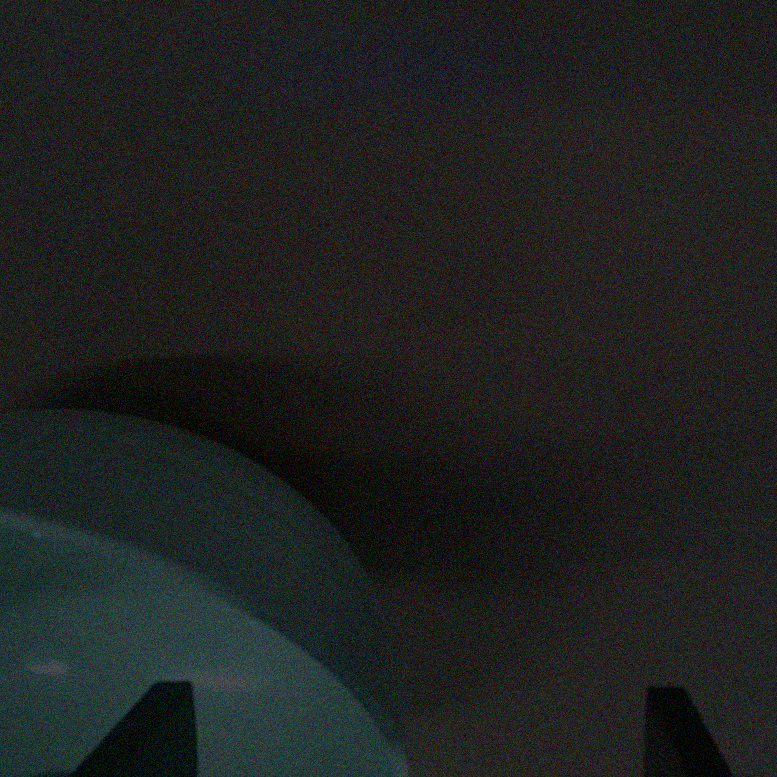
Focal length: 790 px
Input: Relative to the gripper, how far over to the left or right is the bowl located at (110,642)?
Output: I'd say 3.4 inches left.
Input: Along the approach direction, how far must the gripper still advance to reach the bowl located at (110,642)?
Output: About 1.7 inches, forward only.
